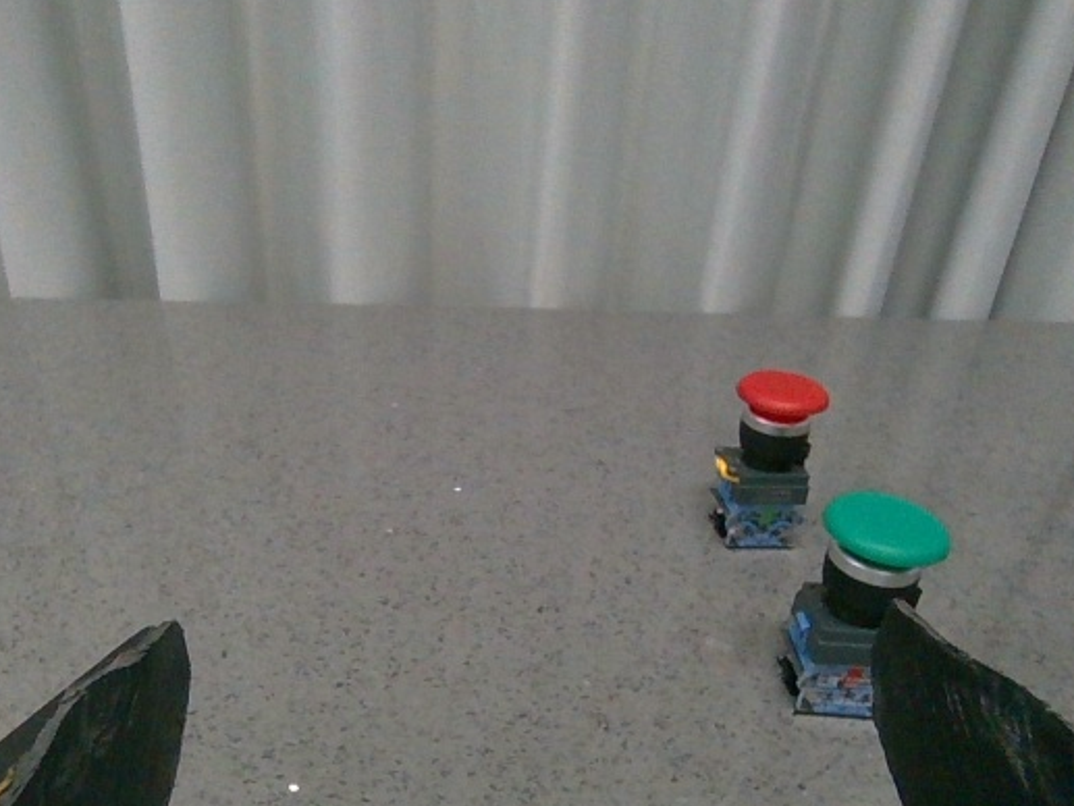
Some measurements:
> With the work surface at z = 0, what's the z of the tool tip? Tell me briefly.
The drop is 0.149m.
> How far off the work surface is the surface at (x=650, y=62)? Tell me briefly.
It's 0.181m up.
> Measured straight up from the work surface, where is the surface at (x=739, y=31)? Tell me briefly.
Its height is 0.203m.
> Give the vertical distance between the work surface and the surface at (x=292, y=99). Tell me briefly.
Its height is 0.153m.
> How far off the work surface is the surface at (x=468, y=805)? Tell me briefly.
Its height is 0.000m.
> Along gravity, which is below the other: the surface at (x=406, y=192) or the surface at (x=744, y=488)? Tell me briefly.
The surface at (x=744, y=488) is lower.
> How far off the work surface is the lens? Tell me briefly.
The camera is at 0.218m.
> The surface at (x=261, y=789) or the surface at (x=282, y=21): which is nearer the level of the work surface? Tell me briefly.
It's the surface at (x=261, y=789).
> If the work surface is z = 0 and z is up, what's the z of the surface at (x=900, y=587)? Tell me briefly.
Its height is 0.057m.
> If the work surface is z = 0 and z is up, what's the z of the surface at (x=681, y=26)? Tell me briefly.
It's 0.205m up.
